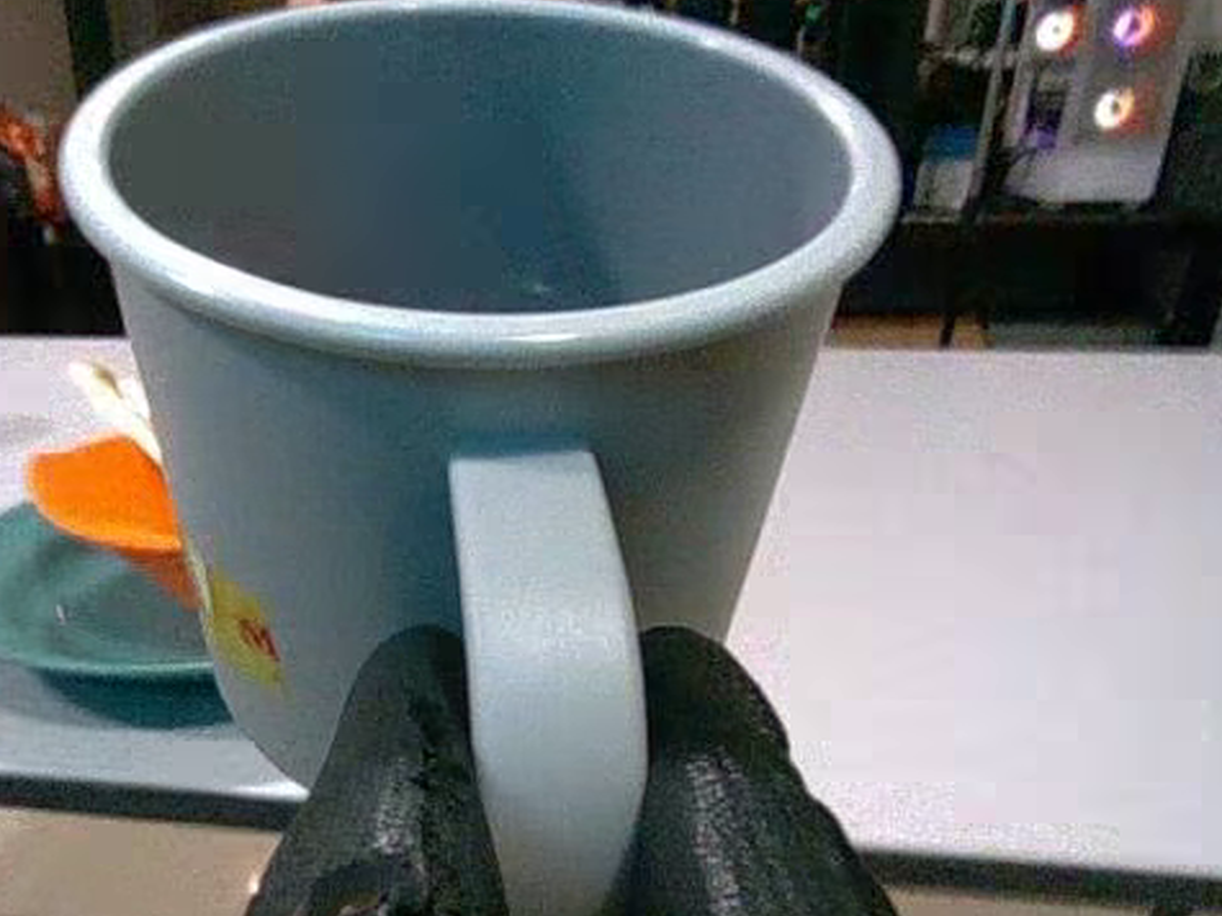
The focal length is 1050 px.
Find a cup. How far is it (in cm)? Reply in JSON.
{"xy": [479, 274], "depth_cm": 15.3}
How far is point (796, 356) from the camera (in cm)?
9.4
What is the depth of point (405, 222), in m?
0.146
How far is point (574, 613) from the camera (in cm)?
7.3
